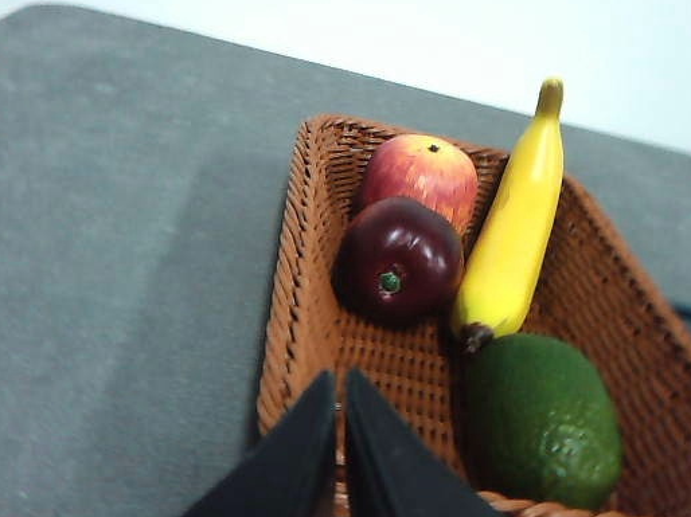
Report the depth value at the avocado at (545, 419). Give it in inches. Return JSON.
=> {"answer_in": 8.9}
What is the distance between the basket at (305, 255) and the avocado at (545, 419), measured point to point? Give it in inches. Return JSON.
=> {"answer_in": 4.4}
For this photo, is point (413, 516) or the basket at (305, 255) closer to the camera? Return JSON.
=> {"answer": "point (413, 516)"}
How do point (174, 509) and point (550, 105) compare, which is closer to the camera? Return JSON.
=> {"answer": "point (174, 509)"}
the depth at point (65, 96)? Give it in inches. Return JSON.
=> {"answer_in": 18.0}
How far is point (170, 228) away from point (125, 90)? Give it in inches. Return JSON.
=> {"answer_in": 8.0}
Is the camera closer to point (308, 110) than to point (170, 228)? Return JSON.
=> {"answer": false}
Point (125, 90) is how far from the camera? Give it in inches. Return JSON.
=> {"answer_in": 19.5}
